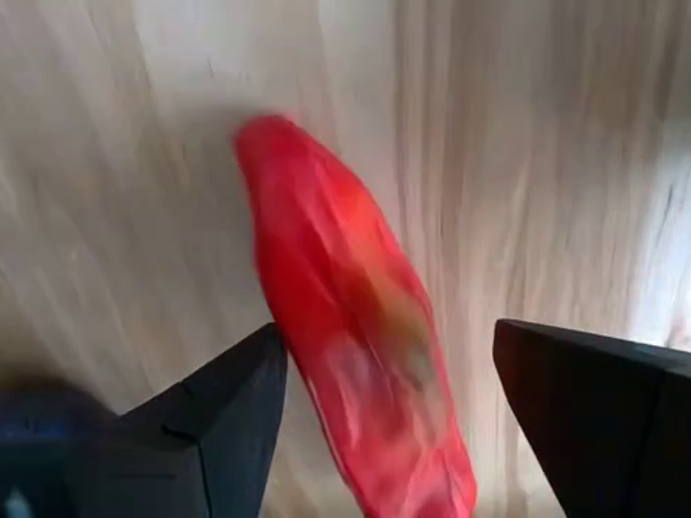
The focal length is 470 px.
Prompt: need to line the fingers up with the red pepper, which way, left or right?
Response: left

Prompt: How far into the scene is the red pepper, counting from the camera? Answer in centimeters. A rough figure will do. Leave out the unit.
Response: 10

